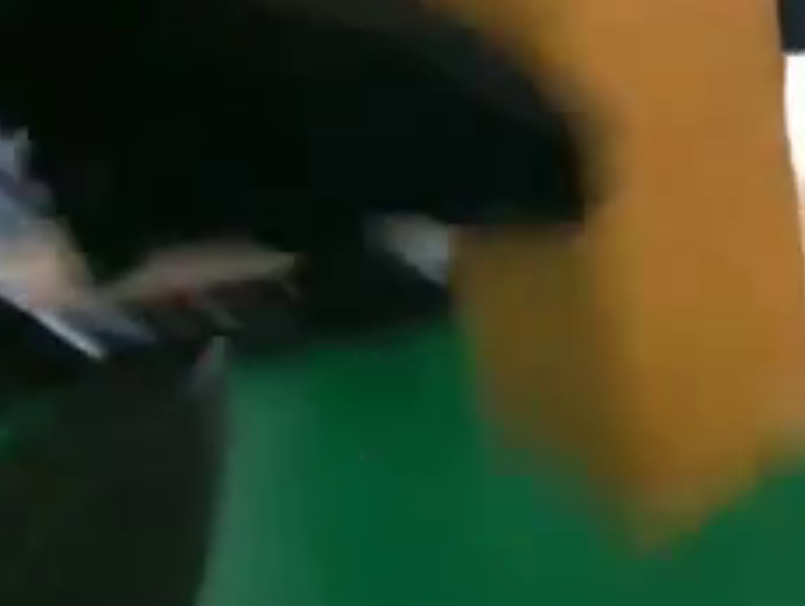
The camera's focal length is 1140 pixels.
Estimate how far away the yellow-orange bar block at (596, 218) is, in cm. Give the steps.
Real size ~ 3.5 cm
Edges: (456, 246), (793, 181)
Size in pixels = sqrt((793 - 456)**2 + (246 - 181)**2) = 343 px
Depth = focal length * real size / size in pixels = 1140 * 3.5 / 343 = 11.6 cm
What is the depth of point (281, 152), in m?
0.119
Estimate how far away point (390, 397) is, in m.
0.479
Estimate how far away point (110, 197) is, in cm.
14.4
